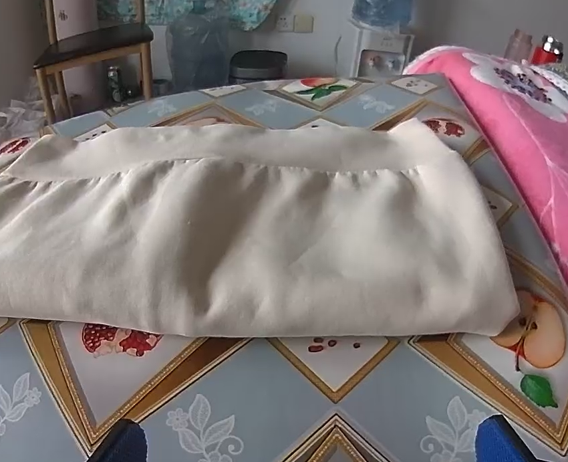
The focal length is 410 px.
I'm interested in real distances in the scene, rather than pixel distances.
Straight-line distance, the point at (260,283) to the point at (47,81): 1299 millimeters.
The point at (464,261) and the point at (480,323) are 48 millimeters apart.
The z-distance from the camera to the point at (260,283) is 255 millimeters.
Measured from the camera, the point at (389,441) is 213 millimeters away.
